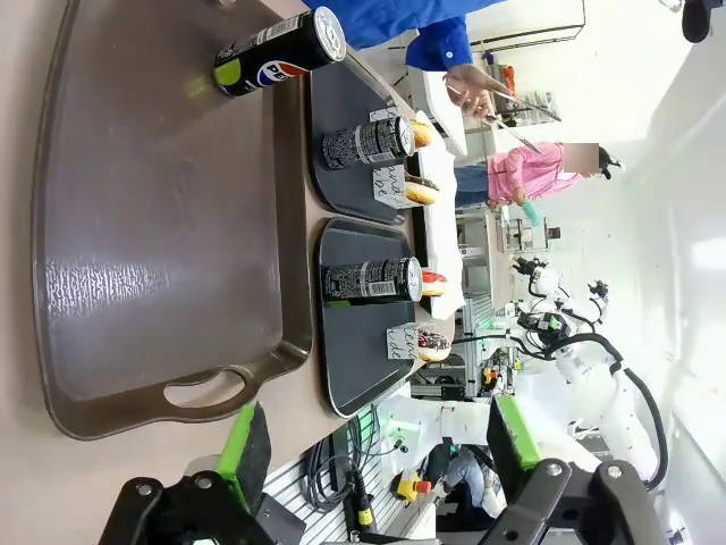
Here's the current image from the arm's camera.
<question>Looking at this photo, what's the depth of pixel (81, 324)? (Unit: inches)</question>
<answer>8.7 in.</answer>
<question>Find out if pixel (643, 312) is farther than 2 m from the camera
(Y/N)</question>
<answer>Y.</answer>
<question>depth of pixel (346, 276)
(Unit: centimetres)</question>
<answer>48.8 cm.</answer>
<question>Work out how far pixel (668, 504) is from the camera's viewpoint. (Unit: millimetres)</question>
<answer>3118 mm.</answer>
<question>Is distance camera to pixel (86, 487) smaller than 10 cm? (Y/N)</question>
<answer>N.</answer>
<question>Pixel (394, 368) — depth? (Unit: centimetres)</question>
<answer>70.1 cm.</answer>
